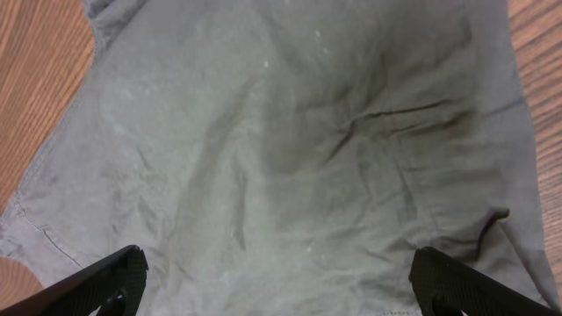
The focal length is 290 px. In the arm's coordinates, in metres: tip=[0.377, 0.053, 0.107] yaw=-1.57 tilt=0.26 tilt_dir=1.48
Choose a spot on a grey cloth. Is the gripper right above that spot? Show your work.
Grey cloth: pixel (290, 141)
Spot straight below the gripper: (323, 143)
Offset right in the picture ≈ -0.023 m
Offset up in the picture ≈ -0.001 m
Picture right, in the arm's axes = (cos(yaw), sin(yaw)) = (cos(-1.57), sin(-1.57)) = (0.001, -1.000)
Picture up, in the arm's axes = (-sin(yaw), cos(yaw)) = (1.000, 0.001)
Move = offset right × picture right + offset up × picture up = -0.023 × (0.001, -1.000) + (-0.001) × (1.000, 0.001) = (-0.001, 0.023) m
New position = tip + move = (0.377, 0.053) + (-0.001, 0.023) = (0.376, 0.076) m
Length of the move = √((-0.001)² + 0.023²) = 0.023 m
Lined up (within 0.02 m)? 0.023 ≥ 0.02, so no
